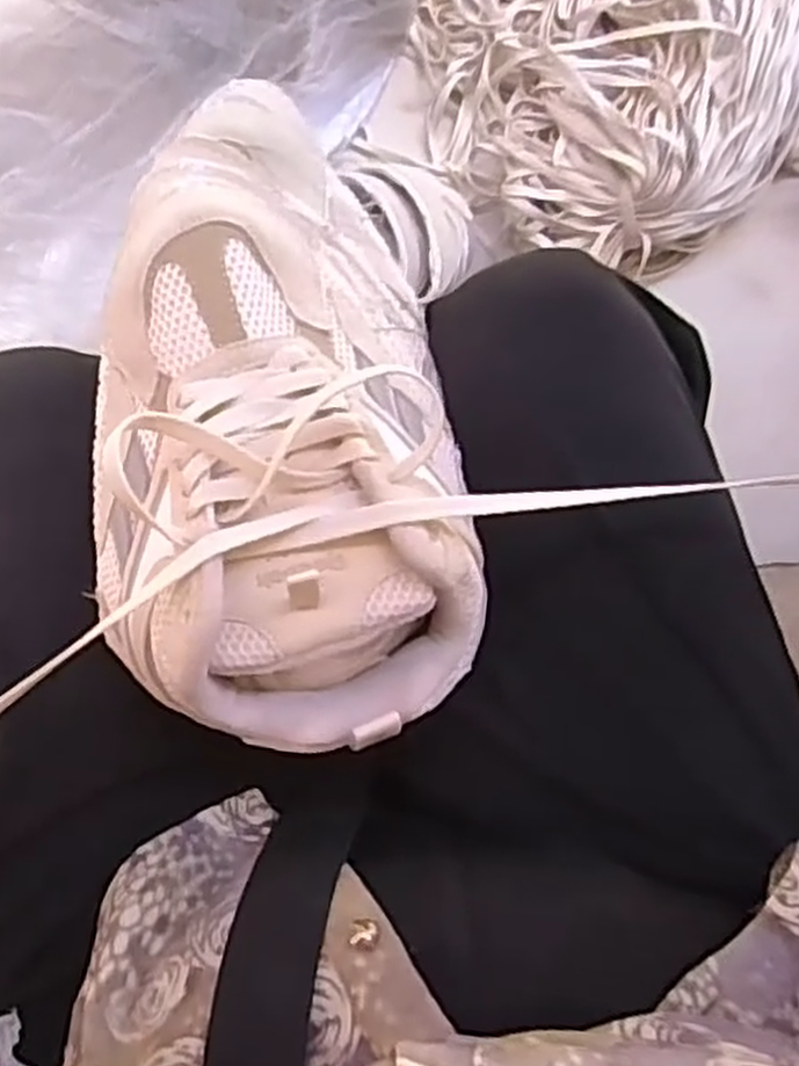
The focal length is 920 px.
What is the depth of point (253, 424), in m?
0.319
